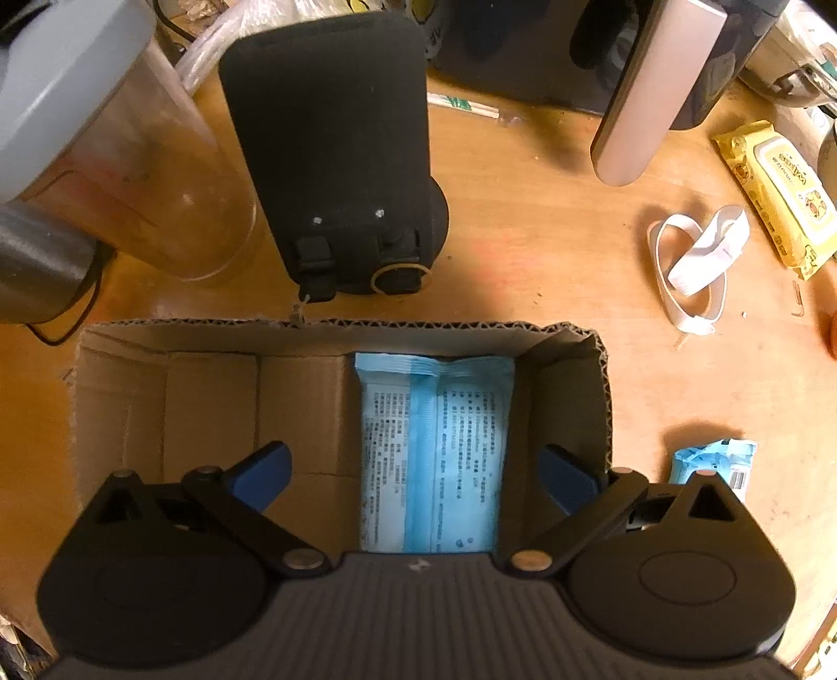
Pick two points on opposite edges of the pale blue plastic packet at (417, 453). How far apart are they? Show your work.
Real size ≈ 6.7 cm
Edge pixels: (362, 452), (505, 456)
Size in pixels = sqrt((505 - 362)^2 + (456 - 452)^2) = 143 px
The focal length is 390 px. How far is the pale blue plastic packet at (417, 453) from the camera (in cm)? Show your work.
Depth = focal length * real size / size in pixels = 390 * 6.7 / 143 = 18.3 cm
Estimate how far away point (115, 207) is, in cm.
10.9
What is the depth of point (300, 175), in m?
0.127
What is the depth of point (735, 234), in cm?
18.6
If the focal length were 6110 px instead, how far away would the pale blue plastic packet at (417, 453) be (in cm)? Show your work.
Depth = focal length * real size / size in pixels = 6110 * 6.7 / 143 = 286.3 cm
